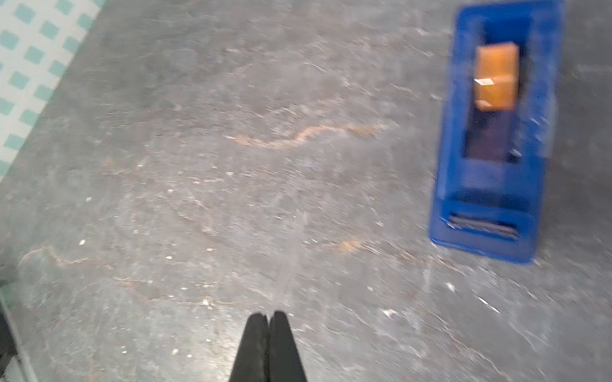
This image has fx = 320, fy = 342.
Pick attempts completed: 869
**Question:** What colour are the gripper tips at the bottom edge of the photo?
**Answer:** Black or dark grey

**Question:** Give the 3D distance separating pixel column 65, row 255 and pixel column 282, row 64. Answer in centimetres. A rough figure will do.
**Answer:** 40

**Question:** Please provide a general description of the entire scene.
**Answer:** A grey, stone-patterned surface with pale and brownish veins fills most of the view. A blue container holding a small orange item rests towards the right, and a green and white checked pattern is visible in the upper left corner. The dark tips of a gripper appear at the bottom edge.

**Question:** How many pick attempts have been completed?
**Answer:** A total of 869 pick attempts have been completed.

**Question:** How far from the camera would you say pixel column 185, row 312 is, in centimetres? A rough figure will do.
**Answer:** 33

**Question:** Estimate depth: the spot at column 496, row 129. Answer in centimetres. A rough figure will do.
**Answer:** 22

**Question:** Distance from pixel column 387, row 39 to the spot at column 496, row 129, in centimetres? A rough figure will do.
**Answer:** 16

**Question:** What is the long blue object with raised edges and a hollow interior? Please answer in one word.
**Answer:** Tray

